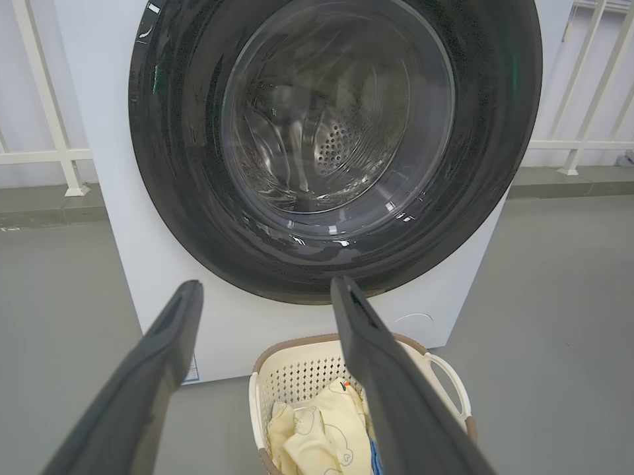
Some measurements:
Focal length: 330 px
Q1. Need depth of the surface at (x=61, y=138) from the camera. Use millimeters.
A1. roughly 1013 mm

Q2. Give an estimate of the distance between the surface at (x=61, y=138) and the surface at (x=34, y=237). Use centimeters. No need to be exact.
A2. roughly 35 cm

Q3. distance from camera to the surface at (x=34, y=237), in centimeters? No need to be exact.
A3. roughly 97 cm

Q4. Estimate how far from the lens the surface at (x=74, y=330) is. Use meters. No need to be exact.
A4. roughly 0.65 m

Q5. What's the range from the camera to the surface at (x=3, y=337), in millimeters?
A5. roughly 611 mm

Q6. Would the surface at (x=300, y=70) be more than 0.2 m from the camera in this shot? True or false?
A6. true

